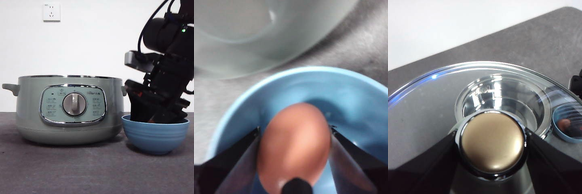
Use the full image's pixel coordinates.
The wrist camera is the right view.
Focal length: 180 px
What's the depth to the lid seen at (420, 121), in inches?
Approx. 7.2 inches
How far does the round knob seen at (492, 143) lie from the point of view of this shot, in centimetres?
Approx. 10.3 centimetres
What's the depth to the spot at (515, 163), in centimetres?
Approx. 9.8 centimetres
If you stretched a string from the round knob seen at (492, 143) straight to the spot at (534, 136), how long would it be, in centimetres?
Approx. 2.8 centimetres
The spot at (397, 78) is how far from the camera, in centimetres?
Approx. 77.5 centimetres
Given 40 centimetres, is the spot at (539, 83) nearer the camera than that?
Yes
